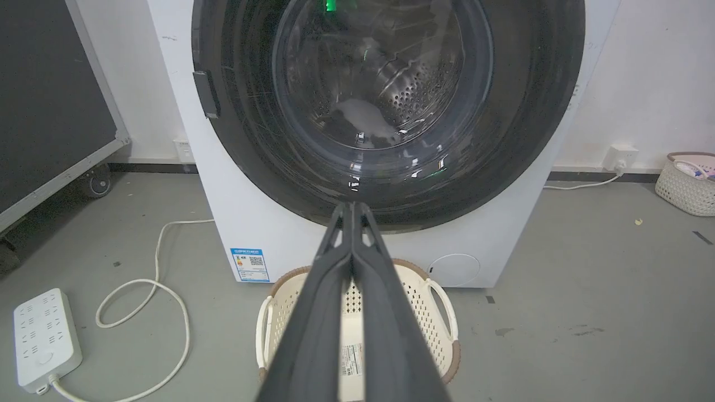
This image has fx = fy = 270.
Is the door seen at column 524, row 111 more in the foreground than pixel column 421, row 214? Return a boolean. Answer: true
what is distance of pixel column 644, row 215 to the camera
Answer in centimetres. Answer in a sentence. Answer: The distance between the camera and pixel column 644, row 215 comes out to 89.9 centimetres.
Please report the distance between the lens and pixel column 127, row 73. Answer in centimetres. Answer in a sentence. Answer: From where the picture was taken, pixel column 127, row 73 is about 90.2 centimetres away.
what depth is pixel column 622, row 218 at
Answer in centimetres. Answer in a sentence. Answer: The range from the camera to pixel column 622, row 218 is 88.5 centimetres.
